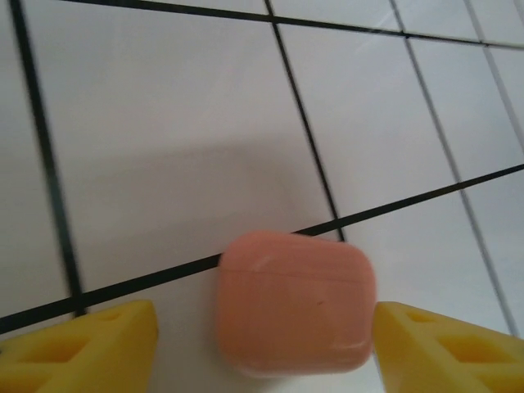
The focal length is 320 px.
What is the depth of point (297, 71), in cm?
15.1
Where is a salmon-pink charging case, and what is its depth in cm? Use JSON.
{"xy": [297, 295], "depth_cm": 10.0}
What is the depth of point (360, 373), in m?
0.127
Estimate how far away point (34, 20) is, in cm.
10.3
